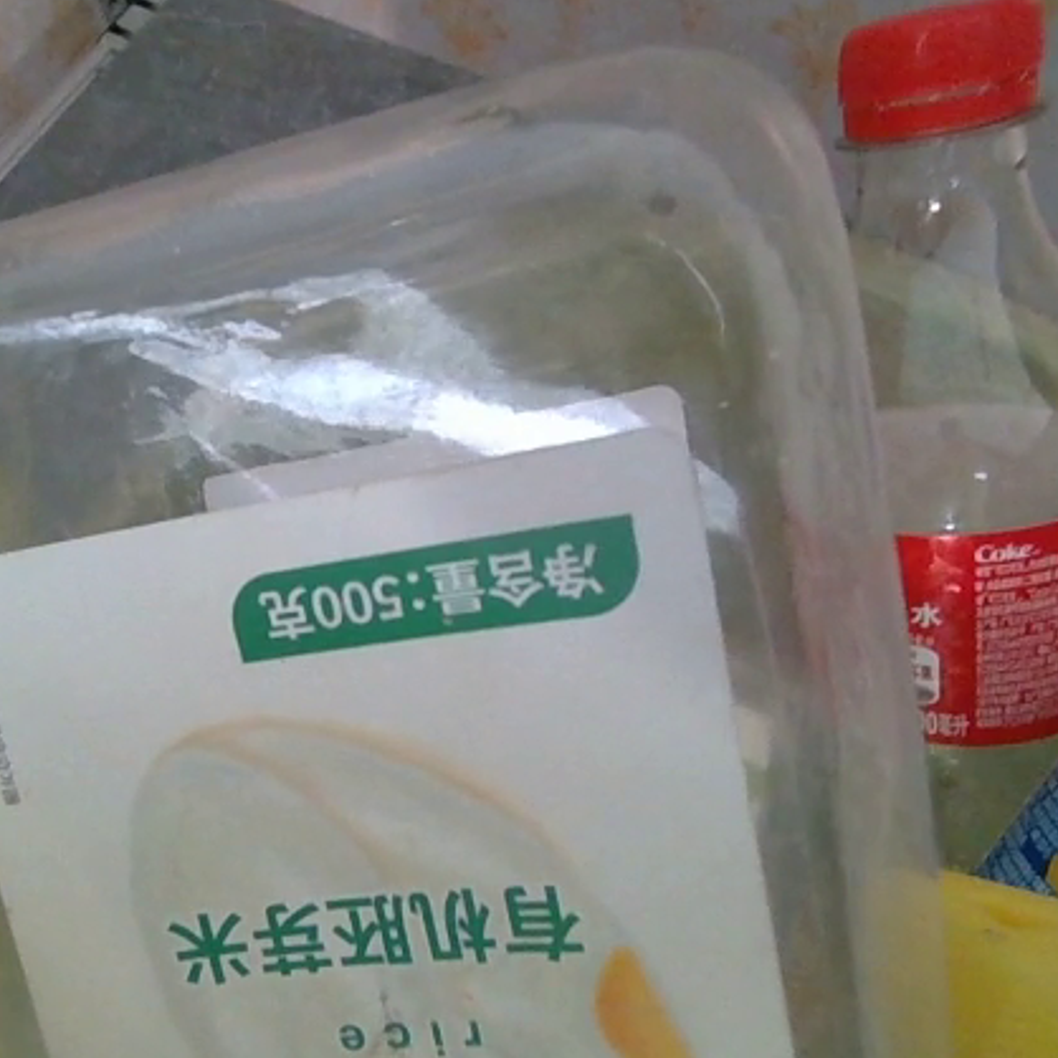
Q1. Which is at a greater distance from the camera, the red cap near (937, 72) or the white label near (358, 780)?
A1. Farther: the red cap

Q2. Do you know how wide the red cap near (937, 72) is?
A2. 0.7 in, roughly.

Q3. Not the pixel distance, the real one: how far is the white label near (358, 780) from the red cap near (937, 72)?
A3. The distance is about 5.9 in.

